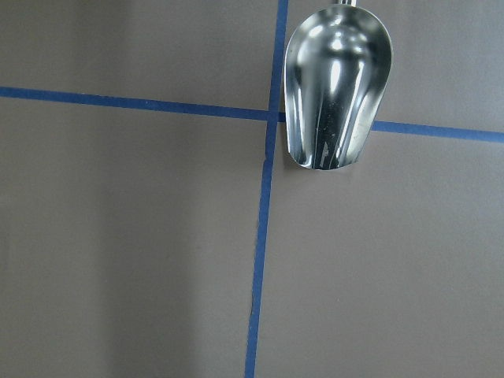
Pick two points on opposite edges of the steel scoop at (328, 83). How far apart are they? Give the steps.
Physical size ≈ 9.4 cm
Endpoints: (284, 76), (383, 92)
Size in pixels = √((383 - 284)² + (92 - 76)²) = 100 px
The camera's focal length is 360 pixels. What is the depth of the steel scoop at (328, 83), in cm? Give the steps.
Distance = focal length × physical size / size in pixels = 360 × 9.4 / 100 = 33.8 cm
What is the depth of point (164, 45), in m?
0.360
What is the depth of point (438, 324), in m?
0.387
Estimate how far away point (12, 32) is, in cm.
35.1
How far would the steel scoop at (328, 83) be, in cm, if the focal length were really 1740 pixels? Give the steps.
Distance = focal length × physical size / size in pixels = 1740 × 9.4 / 100 = 163.6 cm
